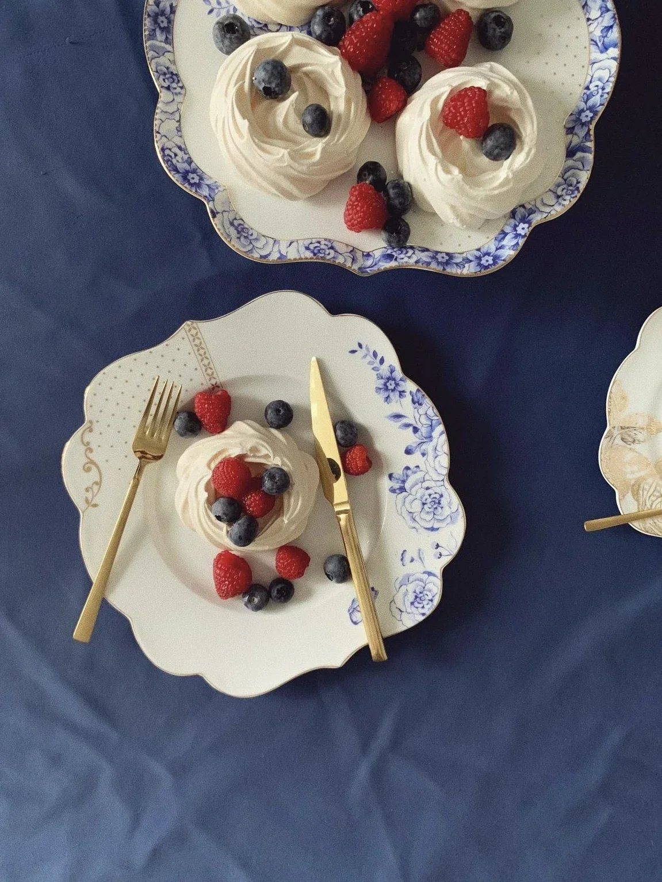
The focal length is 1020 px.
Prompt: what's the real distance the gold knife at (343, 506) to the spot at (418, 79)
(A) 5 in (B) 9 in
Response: B

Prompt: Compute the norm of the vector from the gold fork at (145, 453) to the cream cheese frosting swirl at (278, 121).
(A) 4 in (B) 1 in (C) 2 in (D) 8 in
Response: D

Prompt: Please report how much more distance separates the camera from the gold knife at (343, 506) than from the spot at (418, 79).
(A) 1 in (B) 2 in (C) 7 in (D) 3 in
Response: D

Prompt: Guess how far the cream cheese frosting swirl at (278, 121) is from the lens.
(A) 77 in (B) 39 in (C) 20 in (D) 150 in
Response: C

